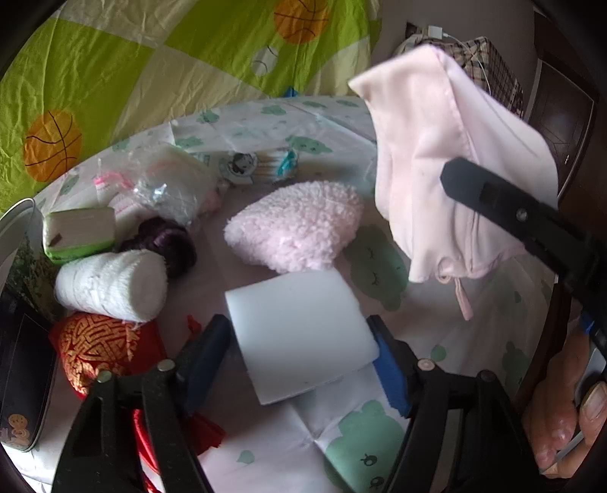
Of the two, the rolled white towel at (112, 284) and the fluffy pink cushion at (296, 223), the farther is the fluffy pink cushion.
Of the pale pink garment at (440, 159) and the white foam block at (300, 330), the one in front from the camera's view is the pale pink garment.
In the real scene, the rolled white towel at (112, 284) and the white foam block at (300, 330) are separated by 87 mm, point to point.
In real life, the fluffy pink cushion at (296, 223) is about 80 mm long.
